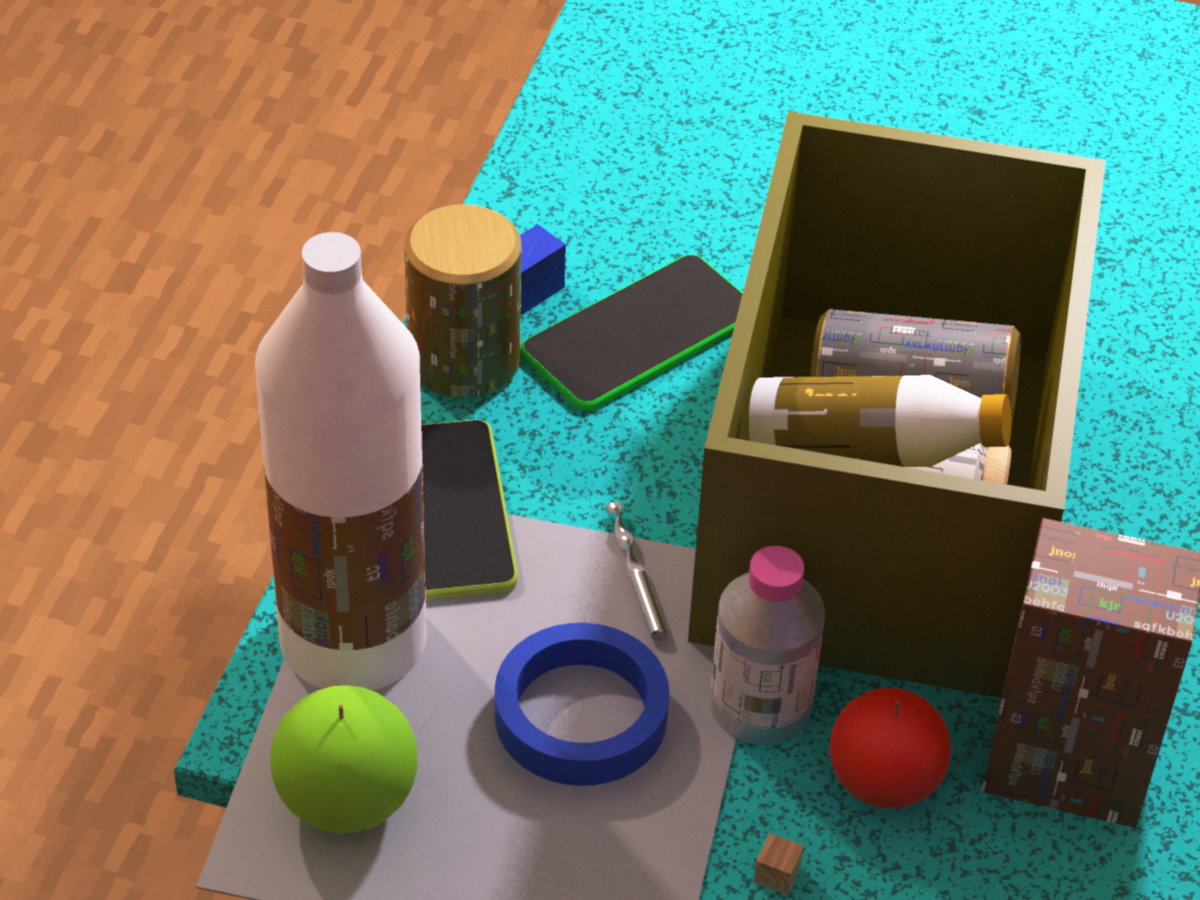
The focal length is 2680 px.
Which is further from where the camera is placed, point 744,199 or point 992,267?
point 744,199

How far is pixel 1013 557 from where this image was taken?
1.500m

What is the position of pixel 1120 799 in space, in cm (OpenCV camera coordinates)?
(29.4, 19.7, 151.4)

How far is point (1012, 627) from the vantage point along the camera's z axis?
1542mm

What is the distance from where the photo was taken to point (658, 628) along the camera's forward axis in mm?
1603

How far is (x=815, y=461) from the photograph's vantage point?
1.483 m

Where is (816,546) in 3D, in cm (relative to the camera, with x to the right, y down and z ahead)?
(12.3, 5.5, 152.7)

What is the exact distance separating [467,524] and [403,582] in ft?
0.455

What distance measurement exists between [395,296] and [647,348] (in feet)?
4.065

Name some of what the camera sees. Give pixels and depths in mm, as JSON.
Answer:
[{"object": "cube", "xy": [778, 864], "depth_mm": 1480}, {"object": "can", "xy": [464, 299], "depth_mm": 1678}]

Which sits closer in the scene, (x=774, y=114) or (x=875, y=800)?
(x=875, y=800)

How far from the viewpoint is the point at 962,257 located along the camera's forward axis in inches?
68.23

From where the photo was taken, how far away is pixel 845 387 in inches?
61.02

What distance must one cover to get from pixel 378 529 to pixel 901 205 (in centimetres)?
44.0

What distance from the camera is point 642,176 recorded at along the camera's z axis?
1.905 m

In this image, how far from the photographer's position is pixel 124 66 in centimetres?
324.3

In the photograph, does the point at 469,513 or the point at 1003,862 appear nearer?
the point at 1003,862

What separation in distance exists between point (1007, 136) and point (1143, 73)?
0.134m
